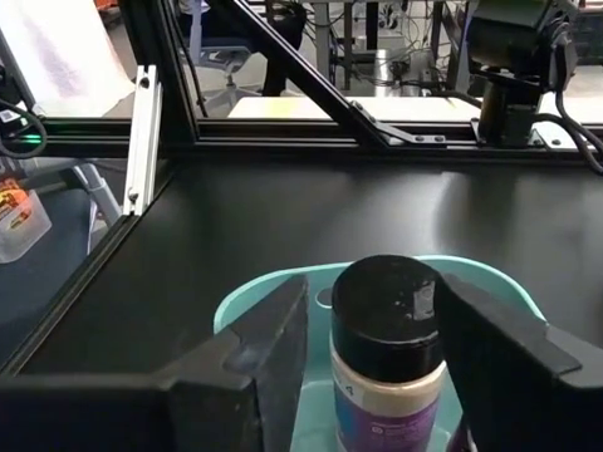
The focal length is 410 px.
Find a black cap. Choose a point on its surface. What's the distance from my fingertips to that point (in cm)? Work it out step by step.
Where the fingertips would meet: pixel (369, 296), depth ≈ 10.9 cm
Black cap: pixel (387, 345), depth ≈ 12.7 cm
Ahead = object depth - fingertip depth = 12.7 - 10.9 = 1.8 cm
Right of the fingertips ≈ 0.7 cm
Down from the fingertips ≈ 1.8 cm
Straight-line distance = √(ahead² + right² + down²) = √(1.8² + 0.7² + 1.8²) = 2.6 cm
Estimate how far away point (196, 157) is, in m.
0.468
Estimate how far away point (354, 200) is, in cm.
38.7
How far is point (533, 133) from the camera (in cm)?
43.0
